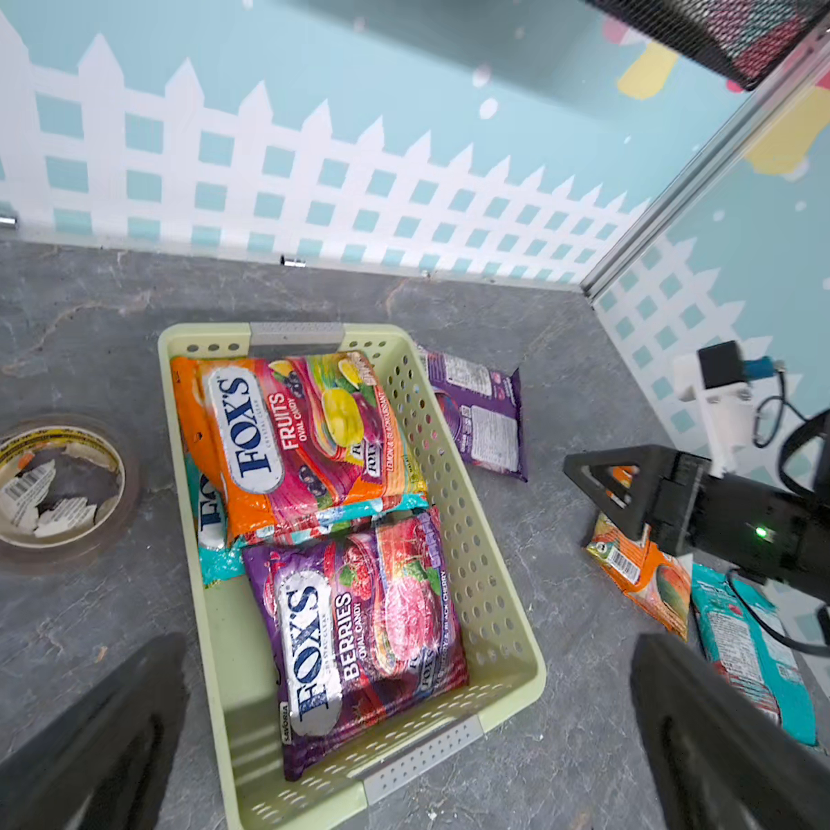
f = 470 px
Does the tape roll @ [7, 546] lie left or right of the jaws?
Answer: left
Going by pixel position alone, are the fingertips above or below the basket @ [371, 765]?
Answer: above
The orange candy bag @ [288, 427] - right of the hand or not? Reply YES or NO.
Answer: NO
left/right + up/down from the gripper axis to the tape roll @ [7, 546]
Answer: left by 241 millimetres, down by 113 millimetres
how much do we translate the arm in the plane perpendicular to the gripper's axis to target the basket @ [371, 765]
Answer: left by 18 millimetres, down by 198 millimetres
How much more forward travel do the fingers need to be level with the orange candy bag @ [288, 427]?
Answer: approximately 227 millimetres
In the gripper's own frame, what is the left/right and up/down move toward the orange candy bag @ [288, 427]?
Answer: left by 82 millimetres, down by 78 millimetres
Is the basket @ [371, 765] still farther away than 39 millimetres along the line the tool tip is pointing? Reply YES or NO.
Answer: YES
